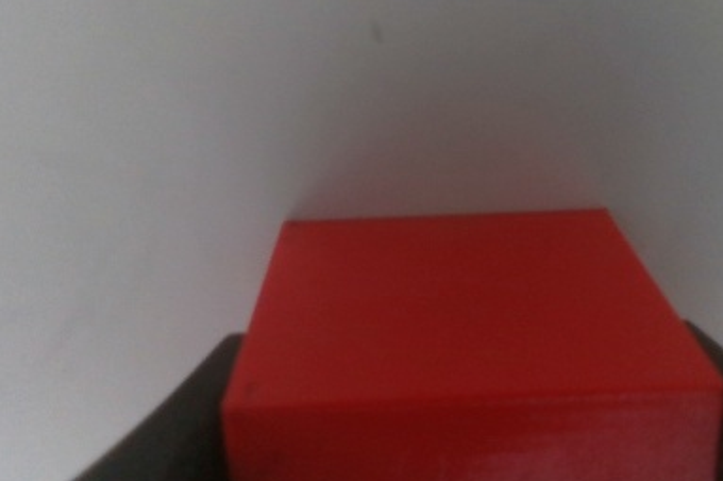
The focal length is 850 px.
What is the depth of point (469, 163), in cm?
12.9
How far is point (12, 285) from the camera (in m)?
0.128
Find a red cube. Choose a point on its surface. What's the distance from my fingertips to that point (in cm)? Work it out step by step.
Where the fingertips would meet: at (466, 405), depth ~ 11.9 cm
Red cube: at (478, 381), depth ~ 9.0 cm
Forward = object depth - fingertip depth = 9.0 - 11.9 = -2.9 cm
Right of the fingertips ~ 0.0 cm
Down from the fingertips ~ -1.0 cm
Total distance = sqrt(forward**2 + right**2 + down**2) = sqrt((-2.9)**2 + 0.0**2 + (-1.0)**2) = 3.1 cm
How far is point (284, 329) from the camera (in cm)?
10.0
